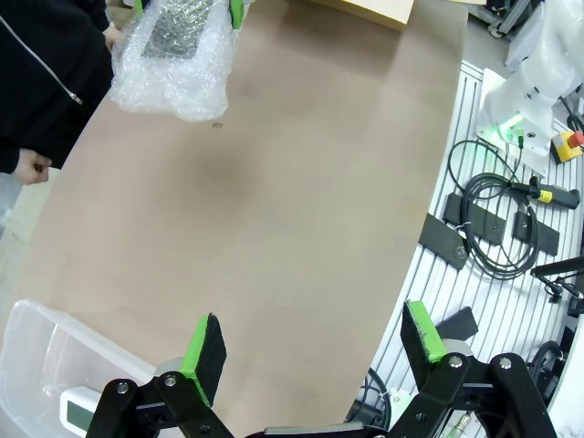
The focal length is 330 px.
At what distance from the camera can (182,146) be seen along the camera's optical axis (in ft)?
1.62

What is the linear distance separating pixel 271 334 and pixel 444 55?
0.60m

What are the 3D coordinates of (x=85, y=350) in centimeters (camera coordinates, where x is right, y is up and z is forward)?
(-32.3, -20.3, 42.1)

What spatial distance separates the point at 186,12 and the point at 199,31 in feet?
0.09

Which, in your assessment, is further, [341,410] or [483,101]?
[483,101]

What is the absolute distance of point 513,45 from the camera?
1530 millimetres

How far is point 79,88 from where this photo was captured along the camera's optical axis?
0.54m

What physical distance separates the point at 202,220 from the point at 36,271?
1.048ft

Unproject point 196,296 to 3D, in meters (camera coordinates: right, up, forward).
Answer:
(-0.133, -0.105, 0.446)

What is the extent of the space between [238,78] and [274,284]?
0.34 meters

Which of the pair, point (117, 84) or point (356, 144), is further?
point (356, 144)

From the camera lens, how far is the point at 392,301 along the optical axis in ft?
1.48

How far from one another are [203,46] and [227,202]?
0.29 meters

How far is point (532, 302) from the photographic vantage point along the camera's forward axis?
59.7cm

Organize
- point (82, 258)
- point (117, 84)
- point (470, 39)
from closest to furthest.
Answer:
point (117, 84) → point (82, 258) → point (470, 39)

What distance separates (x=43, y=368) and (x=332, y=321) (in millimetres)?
485

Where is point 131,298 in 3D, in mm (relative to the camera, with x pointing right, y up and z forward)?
(-235, -114, 440)

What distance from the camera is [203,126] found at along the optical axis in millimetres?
503

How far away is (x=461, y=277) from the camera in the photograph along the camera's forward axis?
0.61 m

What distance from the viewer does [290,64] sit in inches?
21.00

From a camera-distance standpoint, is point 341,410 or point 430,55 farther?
point 430,55

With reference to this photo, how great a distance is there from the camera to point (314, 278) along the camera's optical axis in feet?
1.50

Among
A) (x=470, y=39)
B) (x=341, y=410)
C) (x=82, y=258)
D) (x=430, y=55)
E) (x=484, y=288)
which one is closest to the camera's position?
(x=341, y=410)
